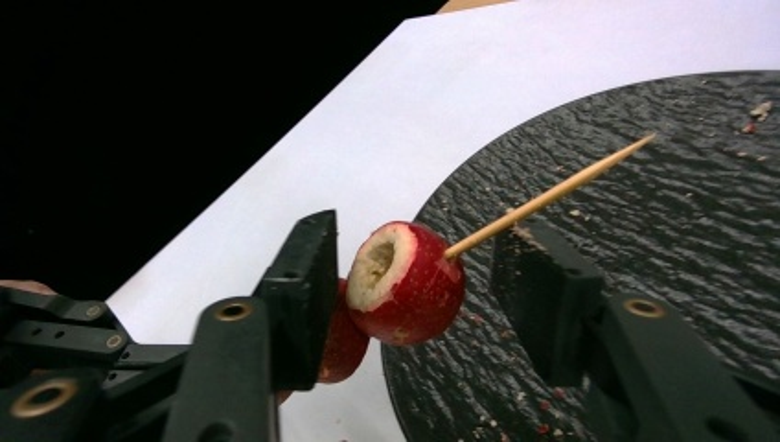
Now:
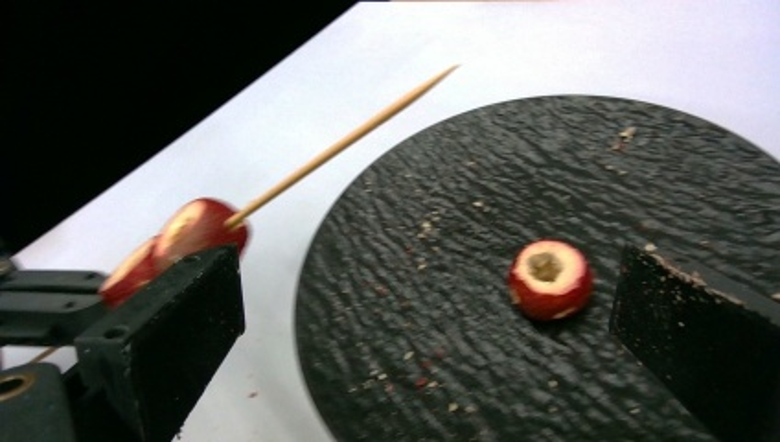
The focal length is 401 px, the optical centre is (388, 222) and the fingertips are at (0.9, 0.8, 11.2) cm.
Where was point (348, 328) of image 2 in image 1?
[445, 366]
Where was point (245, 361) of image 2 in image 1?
[334, 407]
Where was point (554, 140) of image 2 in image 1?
[659, 131]
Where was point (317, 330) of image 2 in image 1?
[410, 369]
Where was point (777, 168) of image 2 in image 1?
out of view
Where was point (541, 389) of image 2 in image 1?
out of view
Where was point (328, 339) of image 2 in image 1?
[424, 379]
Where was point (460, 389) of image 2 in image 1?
[591, 436]
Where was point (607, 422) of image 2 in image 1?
out of view
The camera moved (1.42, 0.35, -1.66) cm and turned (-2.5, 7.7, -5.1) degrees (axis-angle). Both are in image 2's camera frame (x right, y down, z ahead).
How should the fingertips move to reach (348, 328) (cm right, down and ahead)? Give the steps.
Match in image 1: (445, 366)
Lens distortion: small
Corrected for the turn = (445, 366) rotated by (2.5, -7.7, 5.1) degrees = (378, 348)
Shift in x = 378 - 348 = 30 px
Pixels from centre = 378 - 388 = -10 px
Depth = (focal length * move right - pixels from centre * move ahead) / shift = (401 * 1.42 - (-10) * (-1.66)) / 30 = (569.42 - 16.6) / 30 = 552.82 / 30 = 18.4 cm
Right of the camera = (x - centre x) * depth / focal length = (348 - 388) * 18.4 / 401 = -1.8 cm
Down from the camera = (y - centre y) * depth / focal length = (328 - 222) * 18.4 / 401 = 4.9 cm
Offset = (right, down, depth) - fingertips = (-1.8, 4.9, 18.4) - (0.9, 0.8, 11.2) = (-2.7, 4.1, 7.2) cm
If I closed now, would that point be between the fingertips? no
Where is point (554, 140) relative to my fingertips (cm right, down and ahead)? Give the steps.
Match in image 1: (659, 131)
Lens distortion: small
Corrected for the turn = (659, 131) rotated by (2.5, -7.7, 5.1) degrees = (596, 141)
Shift in x = 596 - 554 = 42 px
Pixels from centre = 596 - 388 = 208 px
Depth = (focal length * move right - pixels from centre * move ahead) / shift = (401 * 1.42 - 208 * (-1.66)) / 42 = (569.42 - (-345.28)) / 42 = 914.7 / 42 = 21.8 cm
Right of the camera = (x - centre x) * depth / focal length = (554 - 388) * 21.8 / 401 = 9.0 cm
Down from the camera = (y - centre y) * depth / focal length = (140 - 222) * 21.8 / 401 = -4.5 cm
Offset = (right, down, depth) - fingertips = (9.0, -4.5, 21.8) - (0.9, 0.8, 11.2) = (8.1, -5.3, 10.6) cm
If I closed now, would that point be between the fingertips? no
